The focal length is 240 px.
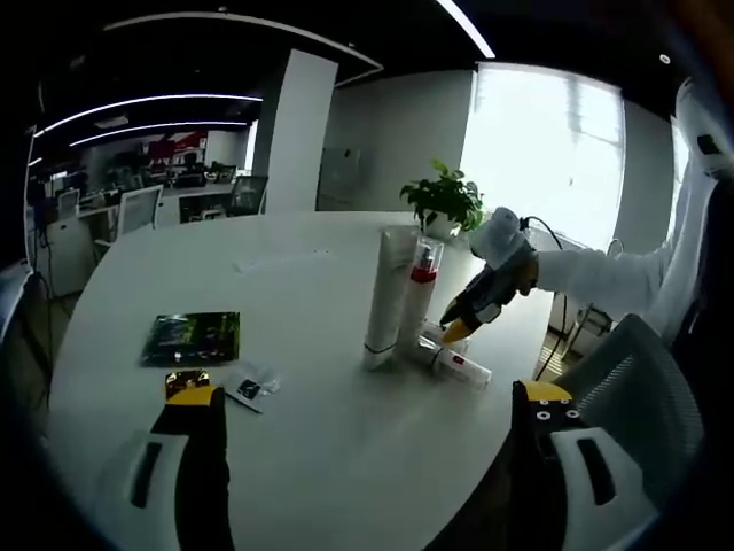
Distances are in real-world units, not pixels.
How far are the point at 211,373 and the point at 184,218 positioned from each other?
244.5 centimetres

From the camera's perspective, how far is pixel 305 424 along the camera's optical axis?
0.210 meters

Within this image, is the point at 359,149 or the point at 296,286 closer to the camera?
the point at 296,286

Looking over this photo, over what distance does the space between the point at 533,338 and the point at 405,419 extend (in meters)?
0.355

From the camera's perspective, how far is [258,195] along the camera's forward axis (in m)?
1.932

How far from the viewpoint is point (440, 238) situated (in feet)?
3.538

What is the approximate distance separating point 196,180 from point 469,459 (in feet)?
12.334

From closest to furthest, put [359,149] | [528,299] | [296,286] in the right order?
[296,286]
[528,299]
[359,149]

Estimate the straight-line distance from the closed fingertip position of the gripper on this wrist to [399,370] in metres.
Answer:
0.202

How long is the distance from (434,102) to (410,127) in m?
0.474

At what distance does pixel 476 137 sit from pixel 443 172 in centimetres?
174.1

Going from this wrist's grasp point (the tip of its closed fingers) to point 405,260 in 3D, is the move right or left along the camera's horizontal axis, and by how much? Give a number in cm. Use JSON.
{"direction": "right", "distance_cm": 3.9}

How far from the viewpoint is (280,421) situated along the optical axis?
20.5 centimetres

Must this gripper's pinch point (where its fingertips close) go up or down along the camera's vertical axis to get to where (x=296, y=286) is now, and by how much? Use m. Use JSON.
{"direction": "up", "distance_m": 0.028}

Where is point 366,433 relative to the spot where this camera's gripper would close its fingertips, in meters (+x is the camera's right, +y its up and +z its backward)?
(-0.002, -0.112, -0.087)

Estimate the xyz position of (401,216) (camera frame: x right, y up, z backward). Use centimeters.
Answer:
(20.2, 38.6, -154.4)

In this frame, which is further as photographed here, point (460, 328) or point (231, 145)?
point (231, 145)

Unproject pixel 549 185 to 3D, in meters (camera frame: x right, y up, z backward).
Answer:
(1.754, 0.883, -1.771)

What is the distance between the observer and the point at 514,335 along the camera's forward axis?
416 millimetres

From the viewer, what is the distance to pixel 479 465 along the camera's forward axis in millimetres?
175

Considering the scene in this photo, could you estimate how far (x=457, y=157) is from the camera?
92.65 inches

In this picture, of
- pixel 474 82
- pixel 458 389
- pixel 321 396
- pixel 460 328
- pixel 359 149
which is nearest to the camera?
pixel 321 396

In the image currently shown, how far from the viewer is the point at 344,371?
0.292 m

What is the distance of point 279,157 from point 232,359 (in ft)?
9.373

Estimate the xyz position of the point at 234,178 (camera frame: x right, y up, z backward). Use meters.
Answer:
(-2.143, 1.521, -3.143)

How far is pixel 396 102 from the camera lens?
2.662 meters
